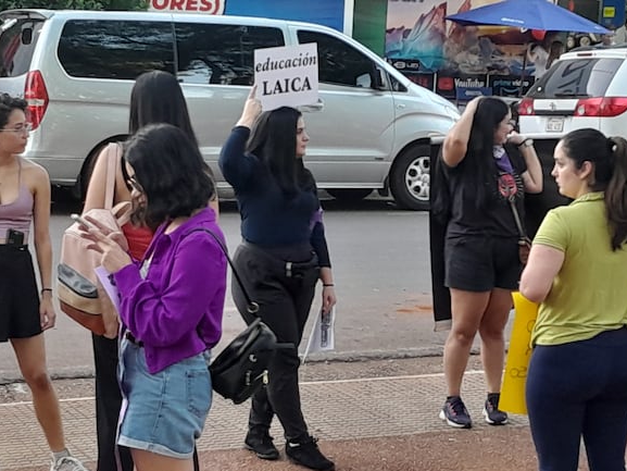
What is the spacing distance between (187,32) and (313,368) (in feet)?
20.6

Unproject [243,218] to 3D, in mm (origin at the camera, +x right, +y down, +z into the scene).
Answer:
(-323, -81, 4938)

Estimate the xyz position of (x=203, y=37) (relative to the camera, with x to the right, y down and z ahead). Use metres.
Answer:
(-1.24, -2.23, 12.03)

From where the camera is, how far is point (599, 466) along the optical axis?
3.73m

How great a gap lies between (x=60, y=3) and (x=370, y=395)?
8849mm

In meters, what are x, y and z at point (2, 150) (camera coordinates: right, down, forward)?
(-1.32, -0.36, 4.54)

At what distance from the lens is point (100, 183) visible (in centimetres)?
386

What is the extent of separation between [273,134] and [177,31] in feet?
24.5

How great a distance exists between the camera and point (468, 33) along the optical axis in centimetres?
2020

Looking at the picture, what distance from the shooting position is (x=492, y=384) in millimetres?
5638

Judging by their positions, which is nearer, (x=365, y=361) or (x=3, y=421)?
(x=3, y=421)

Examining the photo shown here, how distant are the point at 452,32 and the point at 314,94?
15.7 metres

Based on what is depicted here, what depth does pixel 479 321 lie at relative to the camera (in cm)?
545

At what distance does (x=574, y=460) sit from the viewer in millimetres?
3683

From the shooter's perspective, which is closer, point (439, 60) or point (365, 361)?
point (365, 361)

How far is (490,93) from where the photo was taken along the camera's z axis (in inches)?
803

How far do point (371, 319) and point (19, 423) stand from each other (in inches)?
129

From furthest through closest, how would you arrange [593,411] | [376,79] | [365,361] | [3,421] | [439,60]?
[439,60] → [376,79] → [365,361] → [3,421] → [593,411]

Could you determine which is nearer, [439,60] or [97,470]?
[97,470]

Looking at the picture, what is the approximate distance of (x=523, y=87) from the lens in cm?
2040

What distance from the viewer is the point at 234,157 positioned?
15.2ft

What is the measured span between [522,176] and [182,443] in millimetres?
2850

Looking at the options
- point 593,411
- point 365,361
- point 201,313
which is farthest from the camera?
point 365,361
